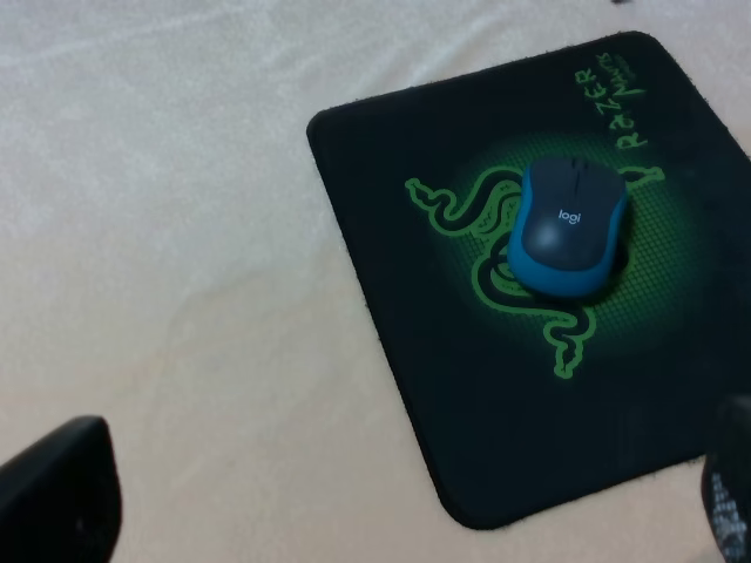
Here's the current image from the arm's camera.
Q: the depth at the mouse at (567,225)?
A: Approximately 369 mm.
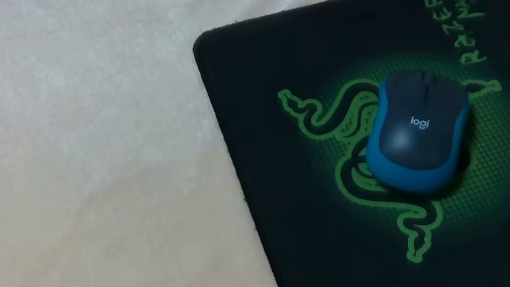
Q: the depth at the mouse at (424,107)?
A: Approximately 377 mm.
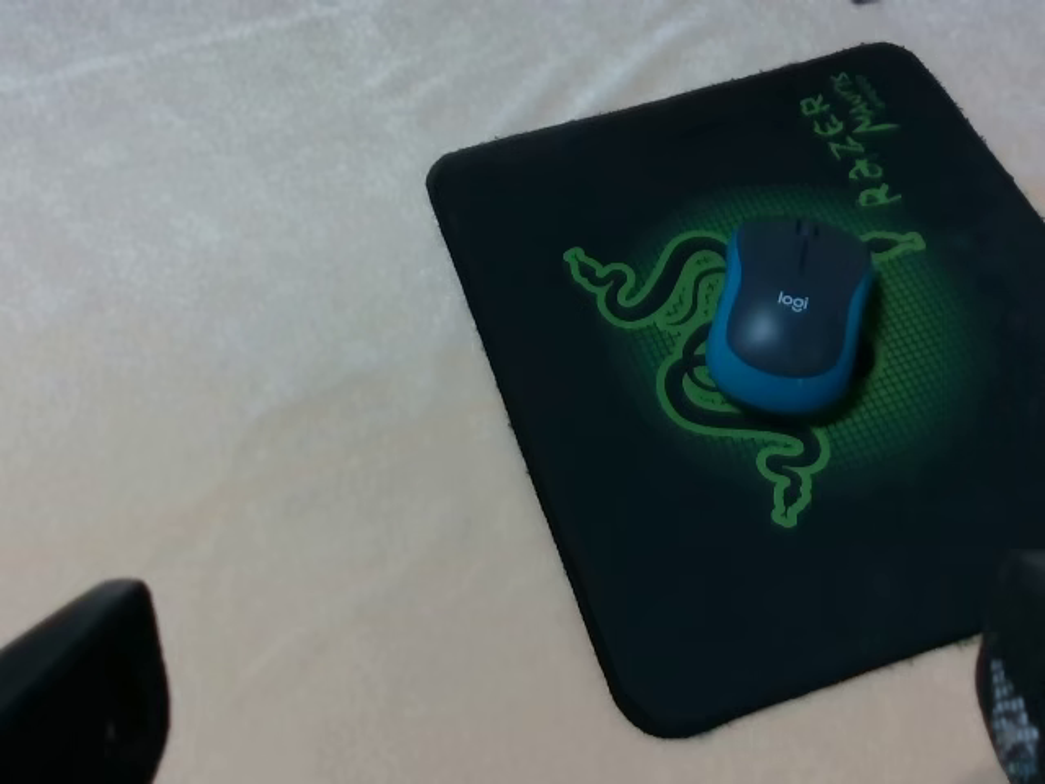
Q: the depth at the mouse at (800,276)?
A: Approximately 377 mm.
